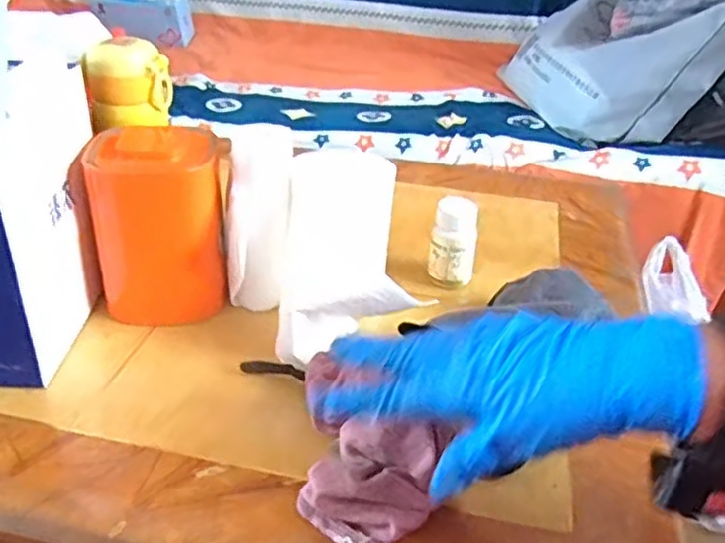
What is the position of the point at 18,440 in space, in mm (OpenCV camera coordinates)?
(-239, 117, 492)

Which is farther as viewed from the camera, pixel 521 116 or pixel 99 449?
pixel 521 116

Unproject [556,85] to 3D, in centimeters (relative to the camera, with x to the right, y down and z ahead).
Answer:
(34.8, -33.4, 127.5)

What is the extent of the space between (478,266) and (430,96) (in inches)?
30.87

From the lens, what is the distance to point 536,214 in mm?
821

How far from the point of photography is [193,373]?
0.555m

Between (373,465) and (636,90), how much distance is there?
965mm

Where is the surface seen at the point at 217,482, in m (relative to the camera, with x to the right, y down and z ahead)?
(-0.096, 0.139, 0.470)

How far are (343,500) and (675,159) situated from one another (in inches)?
38.37

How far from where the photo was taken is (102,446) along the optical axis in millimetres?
492

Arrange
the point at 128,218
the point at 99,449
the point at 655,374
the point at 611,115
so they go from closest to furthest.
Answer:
the point at 655,374 < the point at 99,449 < the point at 128,218 < the point at 611,115

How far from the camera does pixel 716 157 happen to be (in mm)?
1168

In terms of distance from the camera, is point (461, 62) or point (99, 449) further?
point (461, 62)

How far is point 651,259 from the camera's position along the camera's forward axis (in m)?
0.877

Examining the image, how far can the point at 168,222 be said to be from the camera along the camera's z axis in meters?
0.581

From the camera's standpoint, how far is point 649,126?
4.018 feet

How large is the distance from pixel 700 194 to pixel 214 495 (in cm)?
100.6

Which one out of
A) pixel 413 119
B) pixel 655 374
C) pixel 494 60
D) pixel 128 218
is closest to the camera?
pixel 655 374

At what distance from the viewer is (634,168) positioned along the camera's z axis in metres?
1.195

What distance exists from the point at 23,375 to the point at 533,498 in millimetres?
377

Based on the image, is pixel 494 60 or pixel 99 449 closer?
pixel 99 449

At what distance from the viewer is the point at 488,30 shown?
1.560 metres

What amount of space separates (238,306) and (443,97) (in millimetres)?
915
